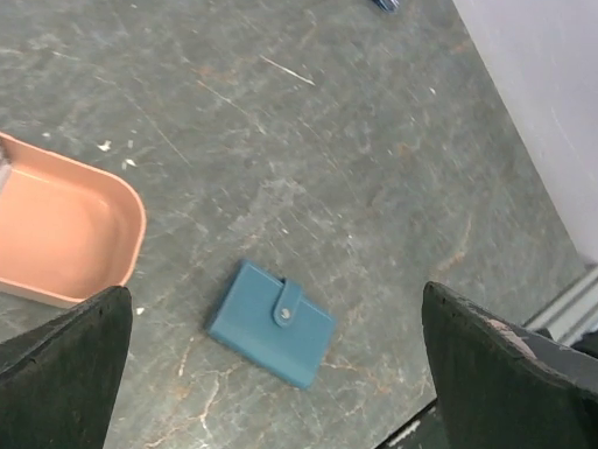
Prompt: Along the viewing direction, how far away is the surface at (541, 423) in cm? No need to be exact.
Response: 8cm

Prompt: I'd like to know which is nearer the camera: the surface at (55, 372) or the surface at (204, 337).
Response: the surface at (55, 372)

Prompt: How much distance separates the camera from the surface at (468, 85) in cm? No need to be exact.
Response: 74cm

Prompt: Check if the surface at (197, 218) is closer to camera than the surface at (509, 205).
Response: yes

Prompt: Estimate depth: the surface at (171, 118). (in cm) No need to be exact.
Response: 47cm

